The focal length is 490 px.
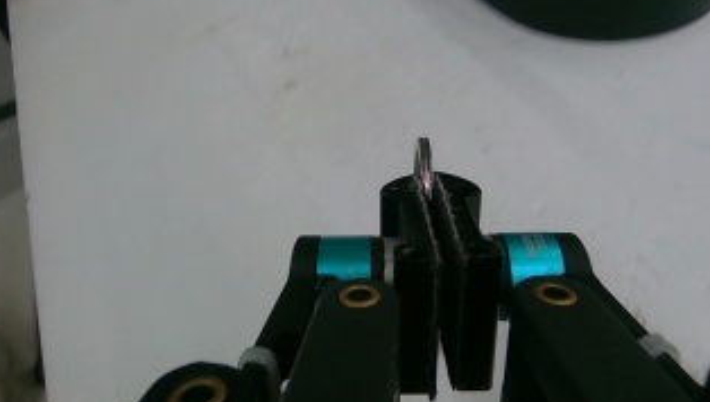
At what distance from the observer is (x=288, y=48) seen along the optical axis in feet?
1.055

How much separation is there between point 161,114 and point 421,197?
0.244 m

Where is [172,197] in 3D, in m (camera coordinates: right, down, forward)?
(-0.095, -0.002, 0.261)

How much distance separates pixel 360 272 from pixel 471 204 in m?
0.029

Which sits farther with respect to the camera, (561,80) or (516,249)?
(561,80)

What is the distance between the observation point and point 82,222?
0.262m

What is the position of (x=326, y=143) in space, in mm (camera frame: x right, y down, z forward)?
(-15, -31, 264)

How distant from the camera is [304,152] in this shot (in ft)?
0.863

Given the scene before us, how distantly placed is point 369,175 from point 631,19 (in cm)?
16.8

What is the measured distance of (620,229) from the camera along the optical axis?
0.203 m

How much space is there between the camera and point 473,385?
0.274ft

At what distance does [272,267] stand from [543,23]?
8.18 inches

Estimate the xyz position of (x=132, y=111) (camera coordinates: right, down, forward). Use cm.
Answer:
(-13.9, -5.6, 31.1)

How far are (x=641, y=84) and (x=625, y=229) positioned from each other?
3.66 inches

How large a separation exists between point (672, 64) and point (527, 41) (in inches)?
3.03

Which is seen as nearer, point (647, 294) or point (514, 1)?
point (647, 294)

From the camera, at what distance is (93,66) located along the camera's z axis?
351mm

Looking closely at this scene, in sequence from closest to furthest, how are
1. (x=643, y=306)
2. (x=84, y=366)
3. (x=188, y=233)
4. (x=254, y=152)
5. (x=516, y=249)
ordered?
1. (x=516, y=249)
2. (x=643, y=306)
3. (x=84, y=366)
4. (x=188, y=233)
5. (x=254, y=152)

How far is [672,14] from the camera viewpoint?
0.258 meters

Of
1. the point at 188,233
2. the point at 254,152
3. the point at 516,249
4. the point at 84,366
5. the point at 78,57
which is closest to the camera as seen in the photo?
the point at 516,249

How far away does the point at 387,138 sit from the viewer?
25.8cm

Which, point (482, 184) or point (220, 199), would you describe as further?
point (220, 199)

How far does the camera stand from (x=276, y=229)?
236 millimetres
